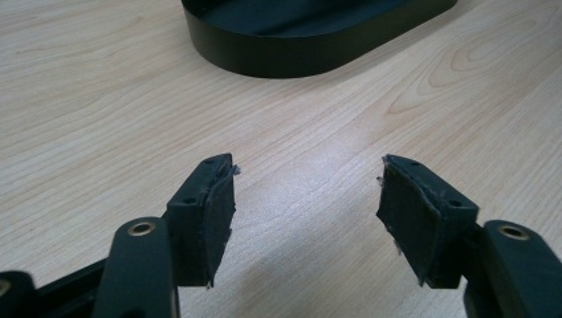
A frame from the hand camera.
<question>Tell which is farther away: pixel 467,117 or pixel 528,170.</question>
<answer>I think pixel 467,117.</answer>
<question>Please identify which of pixel 471,81 and pixel 118,155 is nearest the camera.</question>
<answer>The closer one is pixel 118,155.</answer>
<question>Between the black oval tray at pixel 312,45 and pixel 263,282, which is further from where the shot was taken?</question>
<answer>The black oval tray at pixel 312,45, by depth.</answer>
<question>Is it more than 40 cm from the camera to pixel 509,72?</question>
<answer>nope</answer>
<question>depth of pixel 476,119</question>
<answer>Roughly 17.7 cm from the viewpoint.</answer>
<question>How far is pixel 118,155 away from pixel 467,117?</question>
<answer>They're about 20.9 cm apart.</answer>
